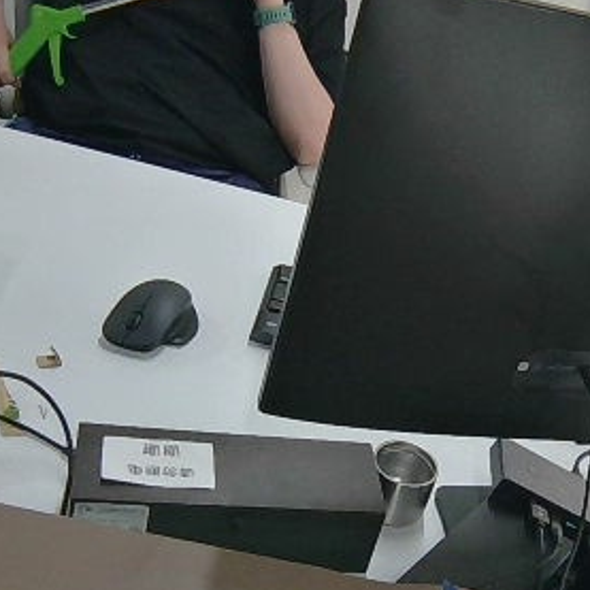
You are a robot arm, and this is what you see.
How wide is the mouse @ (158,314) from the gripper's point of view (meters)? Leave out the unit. 0.082
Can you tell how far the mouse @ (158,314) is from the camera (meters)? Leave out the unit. 0.921
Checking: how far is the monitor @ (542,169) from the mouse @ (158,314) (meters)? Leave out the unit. 0.466
